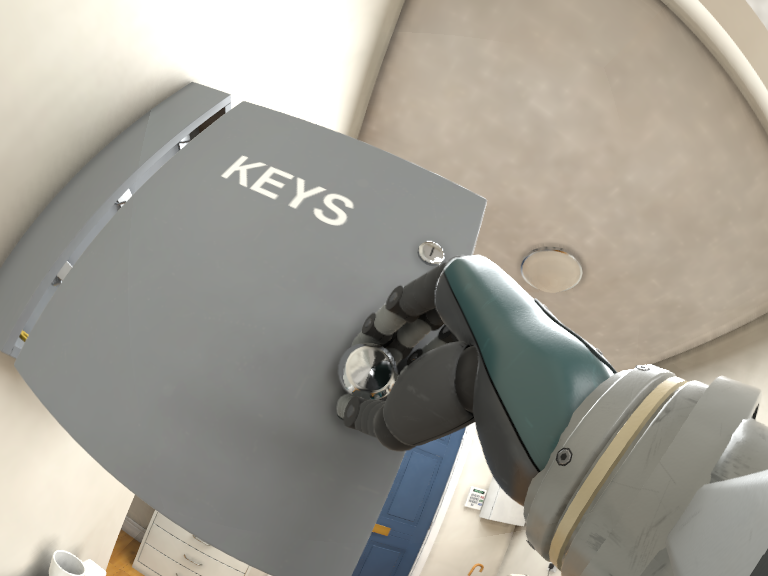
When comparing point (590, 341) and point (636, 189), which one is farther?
point (590, 341)

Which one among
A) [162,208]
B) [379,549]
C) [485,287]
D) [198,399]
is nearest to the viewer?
[485,287]

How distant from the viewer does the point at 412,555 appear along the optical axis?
1.76 metres

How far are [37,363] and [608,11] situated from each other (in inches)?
50.94

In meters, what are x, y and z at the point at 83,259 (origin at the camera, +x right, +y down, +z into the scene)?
(-0.247, -0.023, 0.186)

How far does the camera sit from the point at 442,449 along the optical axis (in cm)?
218.3

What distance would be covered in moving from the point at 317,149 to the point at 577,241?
1.35 metres

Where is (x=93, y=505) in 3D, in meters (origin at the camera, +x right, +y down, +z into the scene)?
(-0.631, 0.472, 0.388)

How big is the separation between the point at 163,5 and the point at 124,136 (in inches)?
5.78

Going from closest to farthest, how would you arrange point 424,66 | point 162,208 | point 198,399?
point 198,399 < point 162,208 < point 424,66

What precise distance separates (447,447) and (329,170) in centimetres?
237.3

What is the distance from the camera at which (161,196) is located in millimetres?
229

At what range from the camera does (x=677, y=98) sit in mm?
603

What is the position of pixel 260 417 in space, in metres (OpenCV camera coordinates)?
(-0.075, 0.078, 0.177)

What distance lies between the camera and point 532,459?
0.06m

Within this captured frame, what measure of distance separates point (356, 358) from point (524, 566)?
2716 millimetres

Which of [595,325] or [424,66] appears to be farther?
[595,325]

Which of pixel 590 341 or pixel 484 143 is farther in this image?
pixel 590 341

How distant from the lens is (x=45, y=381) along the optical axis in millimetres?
138

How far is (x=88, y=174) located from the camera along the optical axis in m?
0.21

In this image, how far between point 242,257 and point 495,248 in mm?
1461

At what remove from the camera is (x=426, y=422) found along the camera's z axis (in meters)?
0.10

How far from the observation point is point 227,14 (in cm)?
27.3
